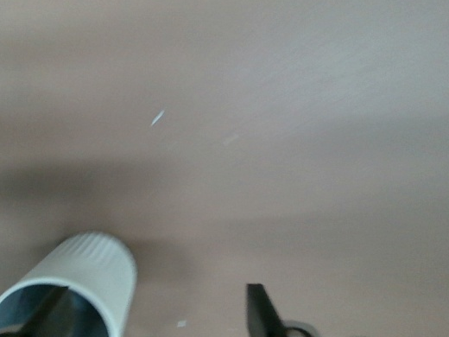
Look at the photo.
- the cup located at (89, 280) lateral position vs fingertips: 48 millimeters to the left
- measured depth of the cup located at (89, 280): 215 millimeters
